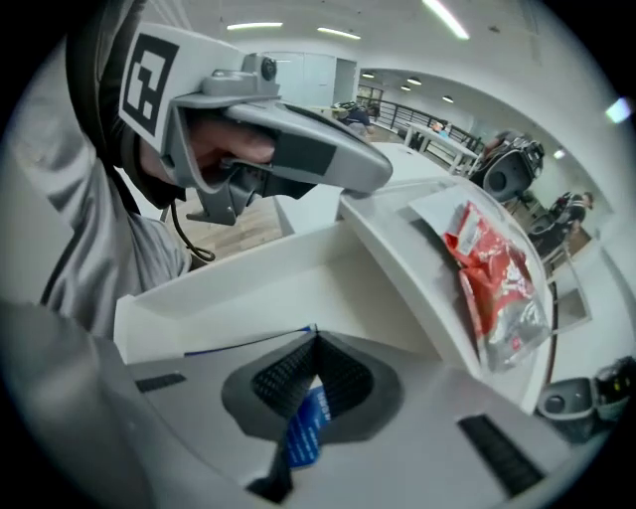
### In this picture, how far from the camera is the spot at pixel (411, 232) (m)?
That's 0.087 metres.

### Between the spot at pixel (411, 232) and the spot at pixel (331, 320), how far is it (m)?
That's roughly 0.088 metres.

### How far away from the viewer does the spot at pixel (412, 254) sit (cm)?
About 7.8 centimetres from the camera.

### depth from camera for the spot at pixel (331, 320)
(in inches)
The depth is 4.5 inches.

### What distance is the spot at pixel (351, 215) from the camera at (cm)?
9.1 centimetres or so.

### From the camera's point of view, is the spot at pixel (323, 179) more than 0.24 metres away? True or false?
false

